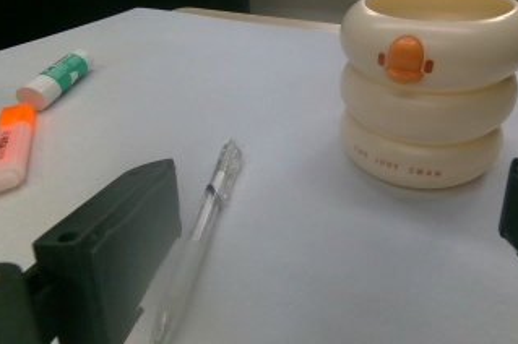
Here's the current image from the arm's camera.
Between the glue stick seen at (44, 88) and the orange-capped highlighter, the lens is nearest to the orange-capped highlighter.
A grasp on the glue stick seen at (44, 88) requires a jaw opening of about 1.0 inches.
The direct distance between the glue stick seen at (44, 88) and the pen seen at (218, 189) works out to 8.8 inches.
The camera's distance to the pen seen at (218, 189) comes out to 8.8 inches.
